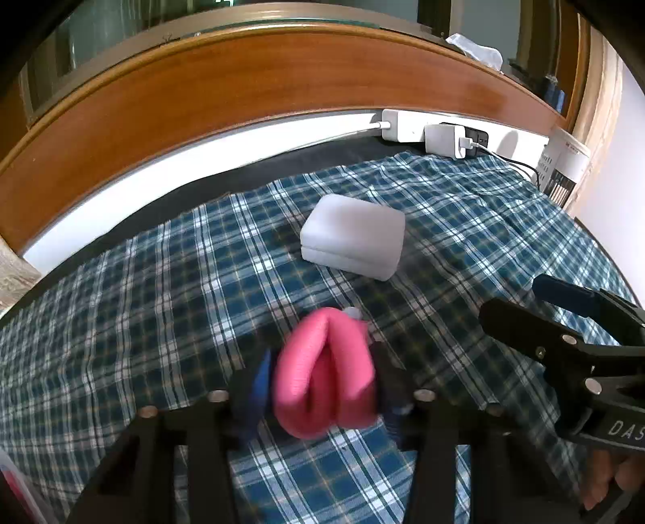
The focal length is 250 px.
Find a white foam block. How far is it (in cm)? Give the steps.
Pixel: (354, 235)
Edge pixels: (305, 223), (402, 248)
Apparent size = sqrt((402 - 305)**2 + (248 - 223)**2) = 100 px
True size ~ 6.0 cm
Distance from the camera = focal length * true size / apparent size = 250 * 6.0 / 100 = 15.0 cm
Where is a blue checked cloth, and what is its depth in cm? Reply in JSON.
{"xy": [155, 321], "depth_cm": 13.7}
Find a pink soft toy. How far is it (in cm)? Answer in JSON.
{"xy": [323, 379], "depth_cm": 10.1}
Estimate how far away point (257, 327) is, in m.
0.138
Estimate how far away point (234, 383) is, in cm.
8.3
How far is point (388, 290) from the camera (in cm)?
15.3
